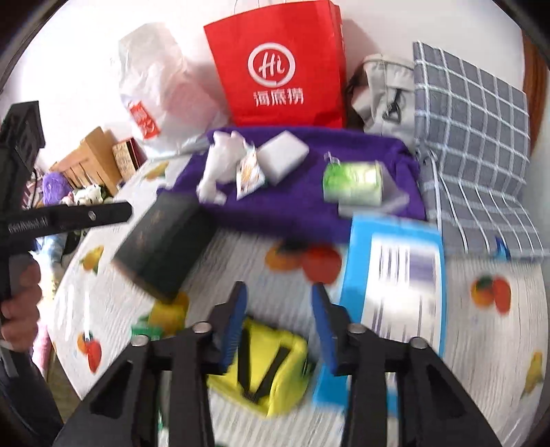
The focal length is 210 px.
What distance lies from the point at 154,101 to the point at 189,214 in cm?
27.8

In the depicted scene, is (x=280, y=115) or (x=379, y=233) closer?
(x=379, y=233)

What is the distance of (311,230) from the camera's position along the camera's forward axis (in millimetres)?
219

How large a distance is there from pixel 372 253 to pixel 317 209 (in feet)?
0.388

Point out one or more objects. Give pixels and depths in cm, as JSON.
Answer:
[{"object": "yellow pouch", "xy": [268, 371], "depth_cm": 14.7}, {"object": "blue box", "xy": [395, 275], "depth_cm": 13.9}]

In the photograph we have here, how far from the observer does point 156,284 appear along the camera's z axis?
0.190 m

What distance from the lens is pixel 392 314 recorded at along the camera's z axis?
12.3 cm

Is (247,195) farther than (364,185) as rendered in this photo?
Yes

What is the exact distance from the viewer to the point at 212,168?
29.0cm

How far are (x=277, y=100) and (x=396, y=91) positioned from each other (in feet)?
0.701

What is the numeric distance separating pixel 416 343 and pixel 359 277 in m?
0.083

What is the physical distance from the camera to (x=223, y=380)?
0.147m

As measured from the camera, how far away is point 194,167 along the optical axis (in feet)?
1.048

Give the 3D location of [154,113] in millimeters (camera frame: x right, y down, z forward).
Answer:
(-246, -238, 314)

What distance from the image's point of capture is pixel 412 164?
0.242 metres

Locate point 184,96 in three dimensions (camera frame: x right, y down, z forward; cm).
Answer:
(-18.8, -27.2, 32.3)

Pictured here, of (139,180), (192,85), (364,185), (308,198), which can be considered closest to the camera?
(364,185)

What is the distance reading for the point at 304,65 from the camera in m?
0.265
